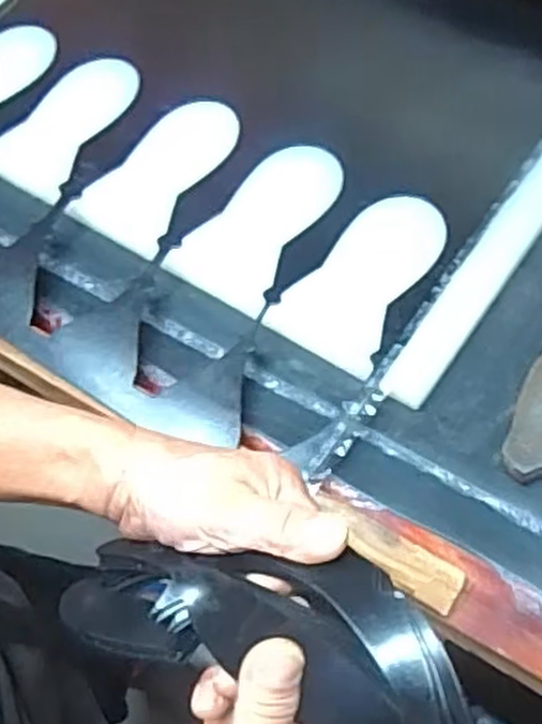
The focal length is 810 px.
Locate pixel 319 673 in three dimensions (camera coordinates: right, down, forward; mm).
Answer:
(22, 140, 355)

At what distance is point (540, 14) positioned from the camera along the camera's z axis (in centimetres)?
71.5

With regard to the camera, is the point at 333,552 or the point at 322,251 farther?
the point at 322,251

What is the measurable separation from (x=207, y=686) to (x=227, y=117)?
0.526 meters

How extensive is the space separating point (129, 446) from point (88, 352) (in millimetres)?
251

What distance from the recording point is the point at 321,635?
14.04 inches

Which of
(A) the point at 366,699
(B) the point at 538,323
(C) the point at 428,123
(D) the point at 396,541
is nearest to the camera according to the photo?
(A) the point at 366,699

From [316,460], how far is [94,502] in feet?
0.639

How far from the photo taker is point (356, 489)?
1.903 ft

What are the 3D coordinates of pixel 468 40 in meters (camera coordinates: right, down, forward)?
(0.177, -0.284, 0.741)

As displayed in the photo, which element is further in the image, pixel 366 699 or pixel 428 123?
pixel 428 123

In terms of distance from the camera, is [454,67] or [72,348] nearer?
[72,348]

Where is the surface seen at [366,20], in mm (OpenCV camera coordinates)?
(93, -319, 799)

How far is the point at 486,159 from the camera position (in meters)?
0.676

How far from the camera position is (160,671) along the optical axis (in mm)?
1357

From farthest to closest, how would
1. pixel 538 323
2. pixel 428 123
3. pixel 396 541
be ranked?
pixel 428 123
pixel 538 323
pixel 396 541

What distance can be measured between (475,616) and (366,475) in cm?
12.6

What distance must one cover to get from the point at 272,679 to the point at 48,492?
0.497 ft

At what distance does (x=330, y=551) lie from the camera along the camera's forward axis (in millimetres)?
370

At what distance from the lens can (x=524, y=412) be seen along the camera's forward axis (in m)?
0.571

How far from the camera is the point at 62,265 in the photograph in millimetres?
722

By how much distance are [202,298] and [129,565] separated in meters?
0.297

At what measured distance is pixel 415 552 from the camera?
0.539 meters
